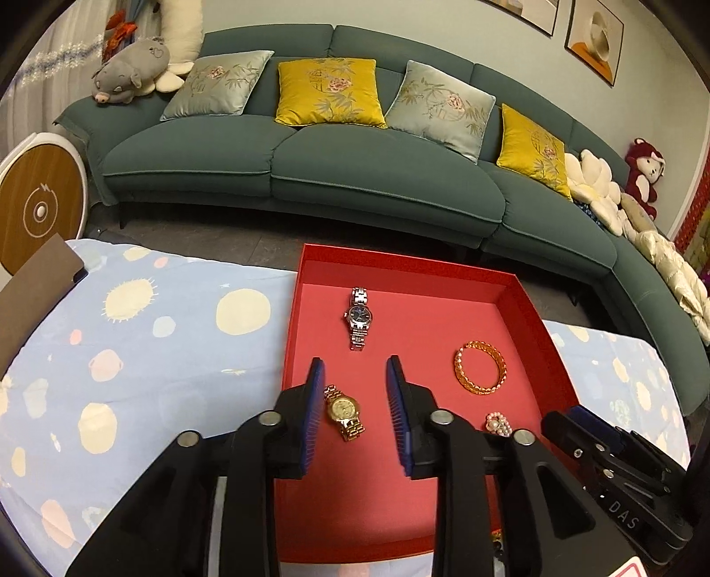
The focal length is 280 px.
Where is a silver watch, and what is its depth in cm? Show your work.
Position in the image: (358, 317)
Endpoints: (352, 289), (364, 345)
Size in the image = √((364 − 352)² + (345 − 289)²) = 57 px
Physical size ≈ 5.3 cm
Distance = focal length × physical size ÷ size in the image = 280 × 5.3 ÷ 57 = 26.0 cm
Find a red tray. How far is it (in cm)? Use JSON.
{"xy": [356, 509], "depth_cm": 14.0}
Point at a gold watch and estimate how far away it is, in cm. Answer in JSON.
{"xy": [344, 409], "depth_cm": 17.7}
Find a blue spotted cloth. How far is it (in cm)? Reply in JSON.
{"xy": [161, 345], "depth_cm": 19.1}
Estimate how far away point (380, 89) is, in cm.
92.3
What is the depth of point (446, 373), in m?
0.231
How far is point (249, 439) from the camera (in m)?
0.063
